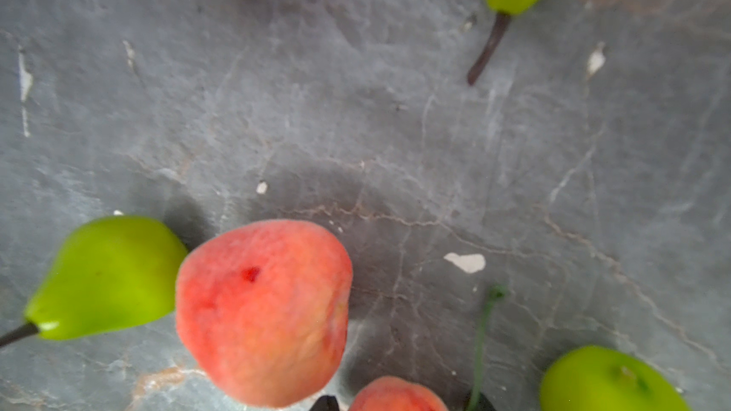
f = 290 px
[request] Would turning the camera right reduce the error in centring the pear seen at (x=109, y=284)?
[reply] no
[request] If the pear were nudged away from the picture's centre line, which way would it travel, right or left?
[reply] left
